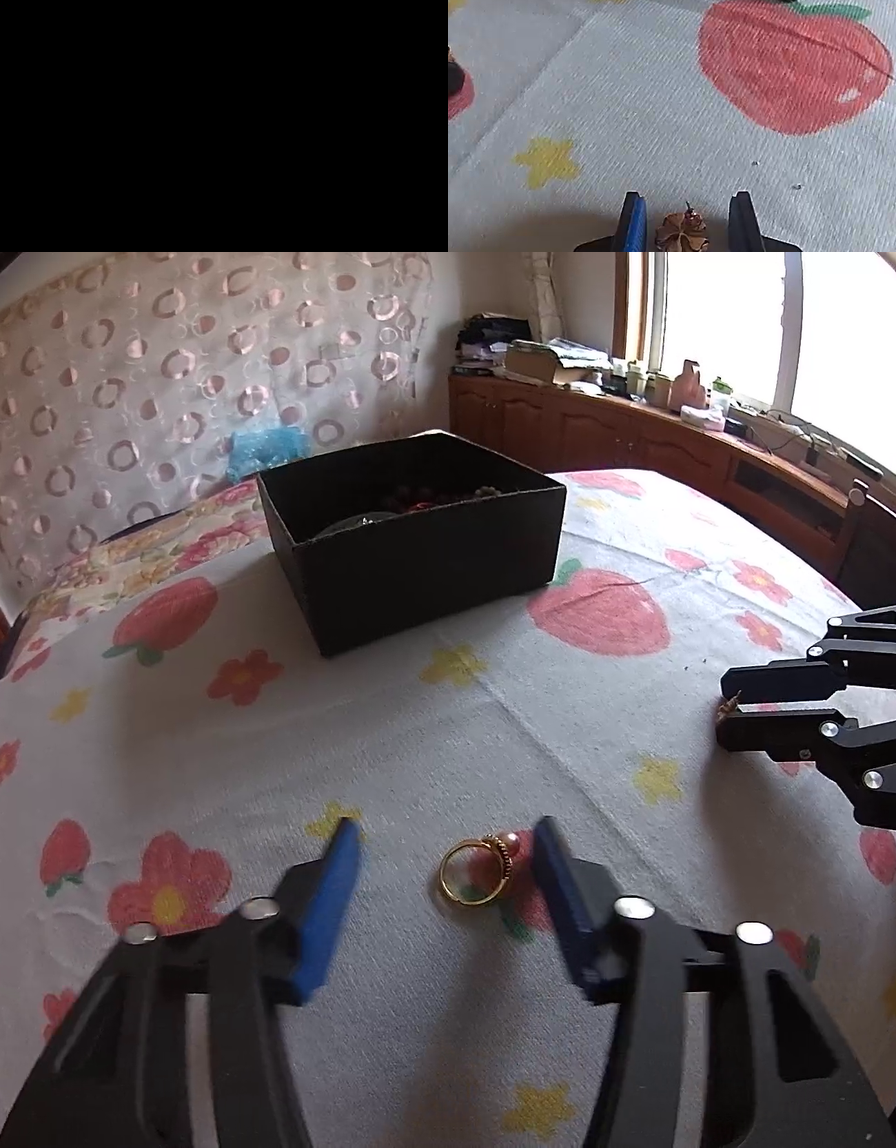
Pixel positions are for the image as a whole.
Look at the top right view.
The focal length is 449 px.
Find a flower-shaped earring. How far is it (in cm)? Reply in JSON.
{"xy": [682, 237], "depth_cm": 12.1}
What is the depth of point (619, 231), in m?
0.099
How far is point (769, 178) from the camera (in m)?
0.138
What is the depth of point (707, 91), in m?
0.161
